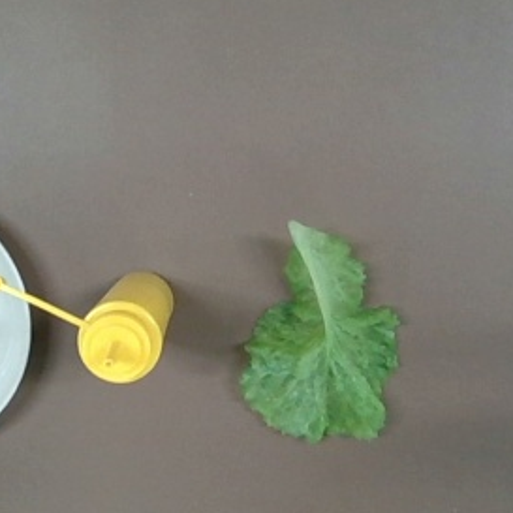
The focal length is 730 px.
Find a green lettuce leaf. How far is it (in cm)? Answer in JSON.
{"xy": [322, 348], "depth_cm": 52.7}
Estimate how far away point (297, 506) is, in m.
0.568
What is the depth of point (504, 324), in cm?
54.3
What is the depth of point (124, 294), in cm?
45.1
